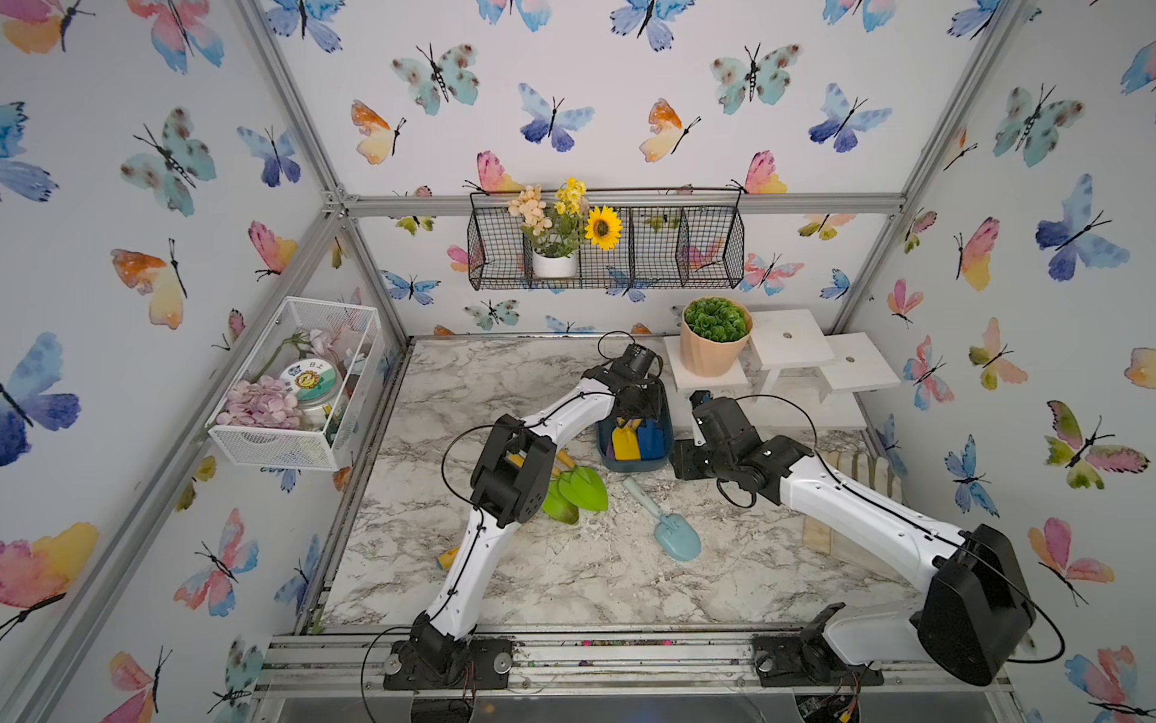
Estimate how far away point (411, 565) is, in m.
0.863
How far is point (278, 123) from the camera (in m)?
0.800
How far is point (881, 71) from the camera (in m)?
0.791
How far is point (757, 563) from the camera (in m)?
0.861
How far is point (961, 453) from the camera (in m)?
0.832
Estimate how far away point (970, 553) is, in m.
0.446
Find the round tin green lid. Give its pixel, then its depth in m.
(316, 384), 0.664 m
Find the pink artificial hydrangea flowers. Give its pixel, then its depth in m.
(266, 401), 0.609 m
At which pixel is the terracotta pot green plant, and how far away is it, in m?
(716, 330), 0.852 m
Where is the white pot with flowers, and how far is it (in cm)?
(562, 220), 87.3 cm
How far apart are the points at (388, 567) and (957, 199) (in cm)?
134.8
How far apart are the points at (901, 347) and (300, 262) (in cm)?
122.3
